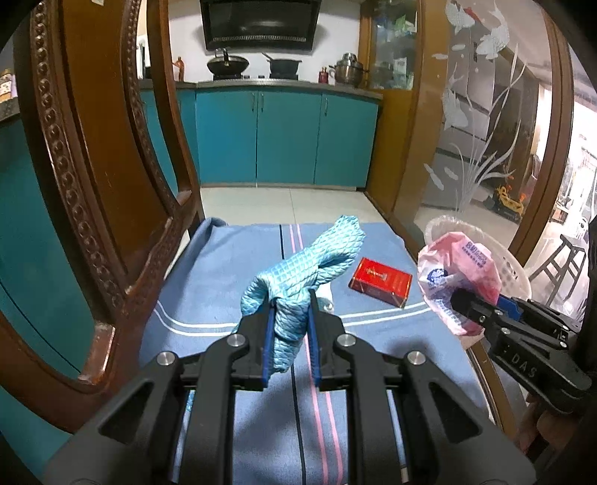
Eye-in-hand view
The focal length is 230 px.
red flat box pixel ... (381, 281)
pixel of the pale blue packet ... not in this picture
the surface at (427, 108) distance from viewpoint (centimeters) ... 86.4
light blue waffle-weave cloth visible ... yes
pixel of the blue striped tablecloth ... (231, 268)
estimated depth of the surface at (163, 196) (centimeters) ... 26.2
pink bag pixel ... (459, 275)
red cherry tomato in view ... no
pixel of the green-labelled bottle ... no green-labelled bottle in this image
